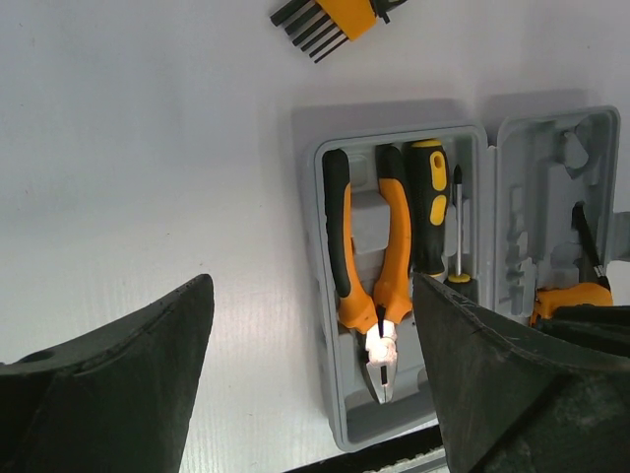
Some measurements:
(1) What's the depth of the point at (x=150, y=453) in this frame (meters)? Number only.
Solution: 0.092
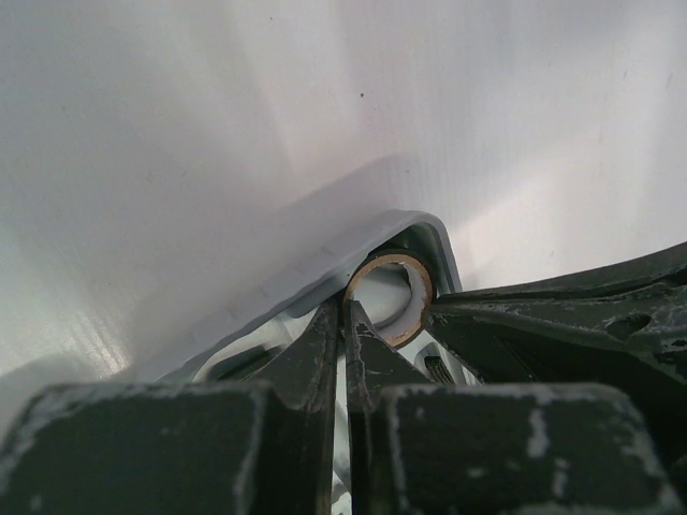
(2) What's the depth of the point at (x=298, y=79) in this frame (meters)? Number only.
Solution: 0.133
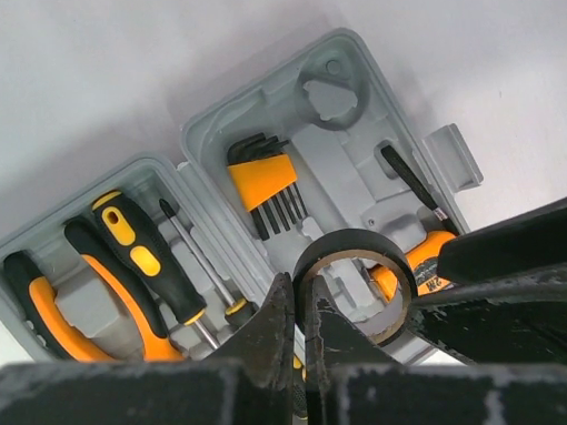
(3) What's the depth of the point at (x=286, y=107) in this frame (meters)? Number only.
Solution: 0.262
